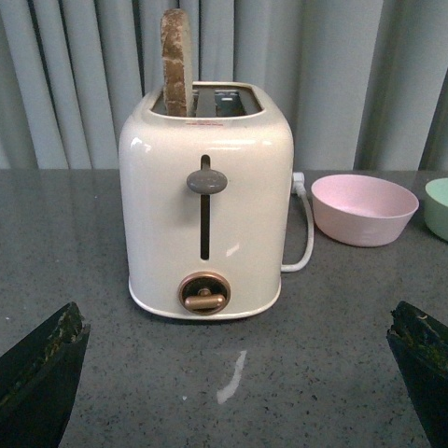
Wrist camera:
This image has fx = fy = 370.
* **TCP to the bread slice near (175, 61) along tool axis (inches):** 9.3
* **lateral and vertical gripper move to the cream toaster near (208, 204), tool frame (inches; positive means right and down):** [-0.1, 1.6]
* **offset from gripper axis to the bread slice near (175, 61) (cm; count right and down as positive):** [-2.7, -3.6]
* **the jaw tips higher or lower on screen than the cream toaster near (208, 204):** lower
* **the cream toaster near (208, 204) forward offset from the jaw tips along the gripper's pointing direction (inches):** 5.6
